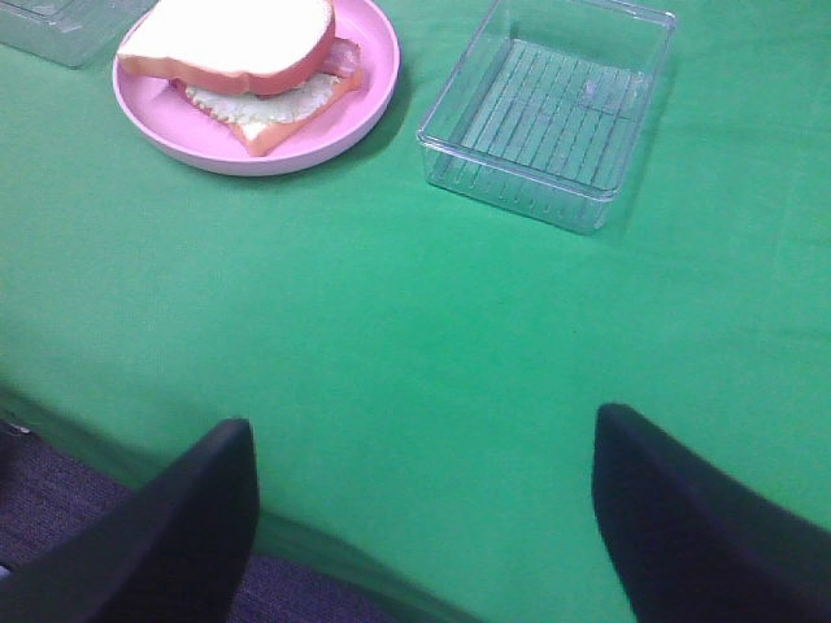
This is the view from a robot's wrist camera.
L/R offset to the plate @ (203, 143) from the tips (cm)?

Left: 13.8 centimeters

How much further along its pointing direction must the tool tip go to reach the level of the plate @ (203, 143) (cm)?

Approximately 35.3 centimeters

